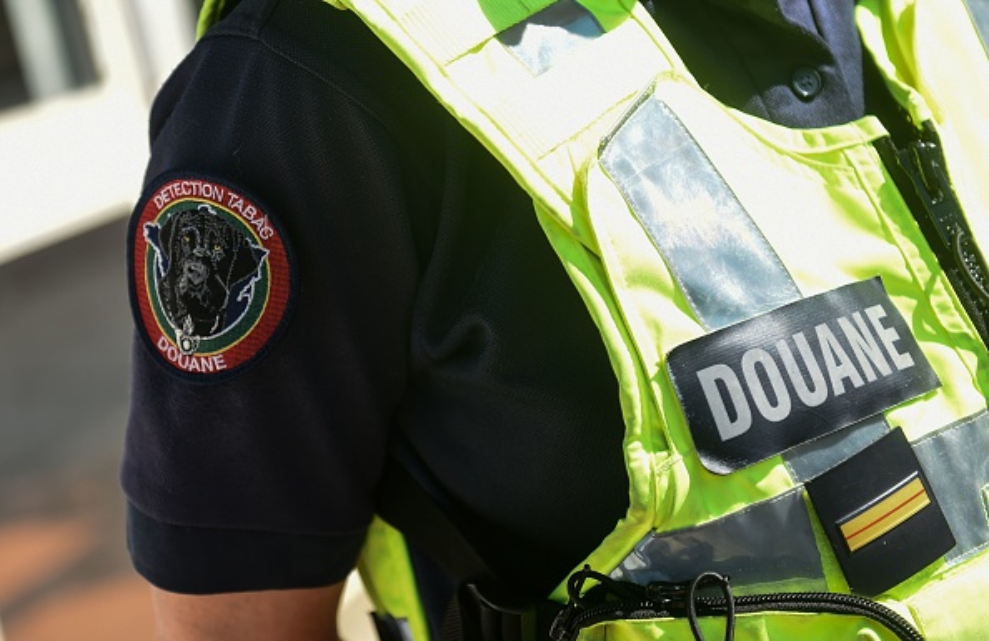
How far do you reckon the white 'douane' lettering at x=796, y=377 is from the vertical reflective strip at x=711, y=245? Around 6.8 centimetres.
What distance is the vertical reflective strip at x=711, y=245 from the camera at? Around 80.7 centimetres.
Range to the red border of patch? Around 81.6 centimetres.
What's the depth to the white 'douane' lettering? Around 80.9 centimetres.
